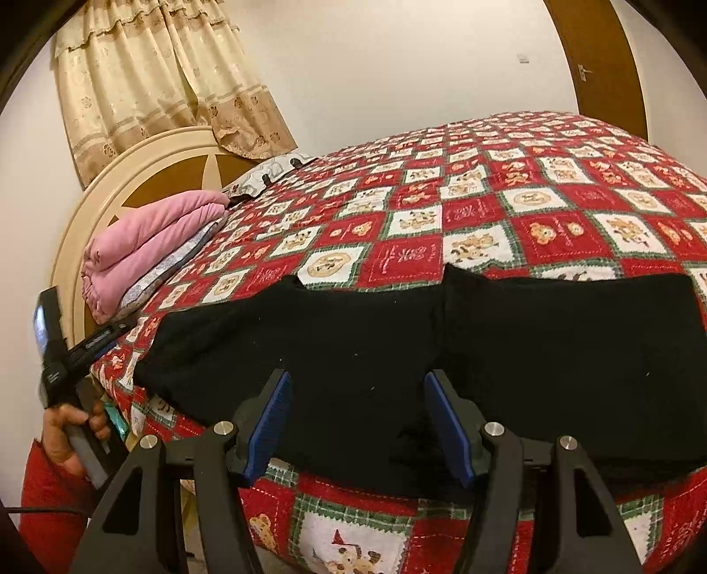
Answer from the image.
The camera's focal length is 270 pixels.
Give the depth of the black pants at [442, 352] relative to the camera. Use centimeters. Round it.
The camera is 17 cm from the black pants at [442, 352].
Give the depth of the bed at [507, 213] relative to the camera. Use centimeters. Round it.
The camera is 28 cm from the bed at [507, 213].
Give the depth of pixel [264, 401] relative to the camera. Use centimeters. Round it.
The camera is 9 cm from pixel [264, 401].
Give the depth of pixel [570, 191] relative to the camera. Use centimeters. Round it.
The camera is 26 cm from pixel [570, 191].
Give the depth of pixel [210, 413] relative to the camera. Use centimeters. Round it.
The camera is 22 cm from pixel [210, 413].
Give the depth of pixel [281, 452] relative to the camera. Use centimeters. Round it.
The camera is 17 cm from pixel [281, 452].
